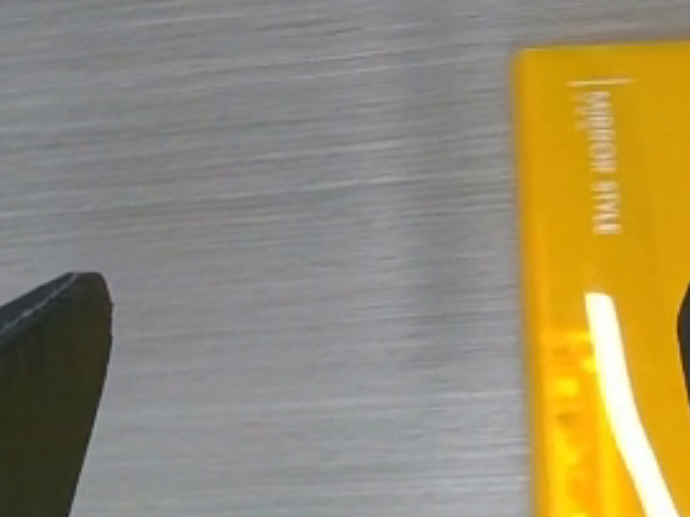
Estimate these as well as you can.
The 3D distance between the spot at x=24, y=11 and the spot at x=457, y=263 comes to 213 millimeters.
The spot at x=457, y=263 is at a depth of 384 millimeters.
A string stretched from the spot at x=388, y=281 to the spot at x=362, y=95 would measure 74 millimeters.
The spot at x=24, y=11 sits 426 millimeters from the camera.
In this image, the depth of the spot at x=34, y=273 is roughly 420 millimeters.
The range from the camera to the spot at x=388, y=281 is 390 millimeters.
